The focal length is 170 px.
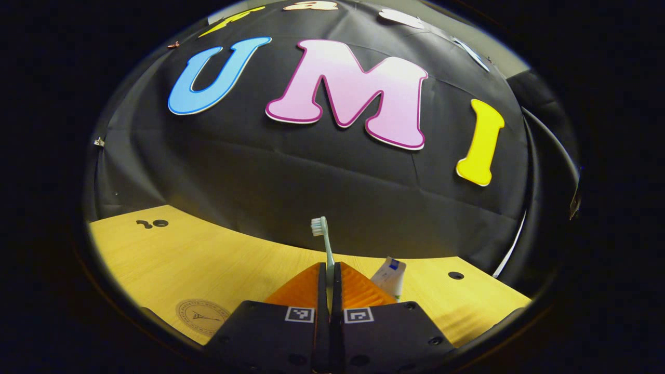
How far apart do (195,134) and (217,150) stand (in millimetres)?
100

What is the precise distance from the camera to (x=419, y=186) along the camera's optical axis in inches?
14.28

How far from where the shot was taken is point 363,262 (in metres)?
0.402

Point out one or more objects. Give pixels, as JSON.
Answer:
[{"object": "pale green toothbrush", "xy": [324, 239]}, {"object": "coaster", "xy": [201, 316]}]

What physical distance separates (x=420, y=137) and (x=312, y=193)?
0.292 m

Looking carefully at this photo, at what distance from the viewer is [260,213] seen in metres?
0.379

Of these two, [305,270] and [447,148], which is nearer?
[305,270]

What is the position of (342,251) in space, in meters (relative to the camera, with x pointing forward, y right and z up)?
(0.413, 0.029, -0.179)

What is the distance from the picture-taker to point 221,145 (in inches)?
12.58

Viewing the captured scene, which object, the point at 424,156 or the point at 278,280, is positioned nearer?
the point at 278,280

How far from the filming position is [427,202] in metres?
0.375

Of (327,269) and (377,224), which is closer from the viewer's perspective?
(327,269)

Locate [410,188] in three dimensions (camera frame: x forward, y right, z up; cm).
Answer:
(36.4, 18.8, 0.7)

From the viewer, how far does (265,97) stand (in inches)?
11.56

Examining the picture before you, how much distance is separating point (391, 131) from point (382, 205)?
194 millimetres

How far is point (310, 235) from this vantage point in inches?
15.73

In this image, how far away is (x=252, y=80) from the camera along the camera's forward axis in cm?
27.7

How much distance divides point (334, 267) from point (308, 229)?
10.86 inches
